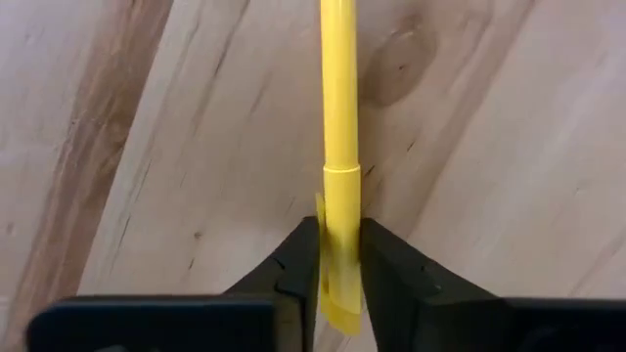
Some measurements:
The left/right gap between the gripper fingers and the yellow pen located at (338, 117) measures 0.3 centimeters to the left.
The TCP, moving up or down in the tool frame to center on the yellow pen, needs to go 4.1 centimeters up.
